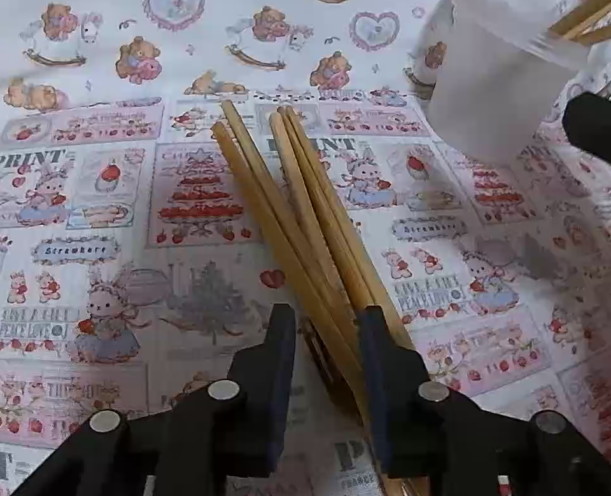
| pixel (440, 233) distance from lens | 0.19 meters. |
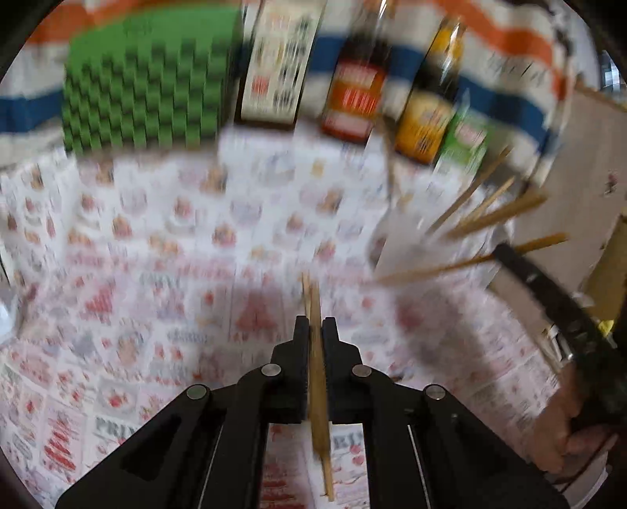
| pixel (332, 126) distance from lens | 0.25 meters. |
